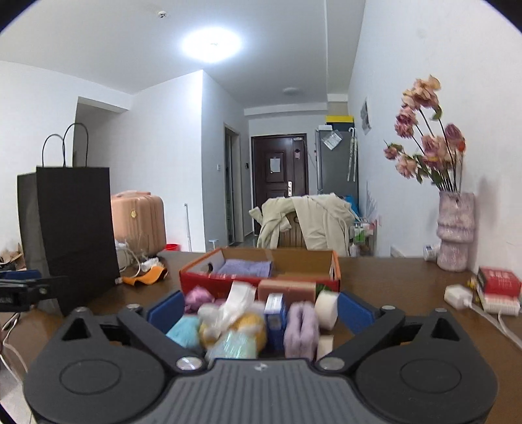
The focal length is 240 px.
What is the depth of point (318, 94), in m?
3.714
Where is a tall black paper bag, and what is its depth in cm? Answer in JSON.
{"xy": [64, 205], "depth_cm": 40.6}
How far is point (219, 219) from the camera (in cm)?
360.8
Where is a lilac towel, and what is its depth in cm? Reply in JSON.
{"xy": [238, 267], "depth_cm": 64.2}
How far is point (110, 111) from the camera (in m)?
3.116
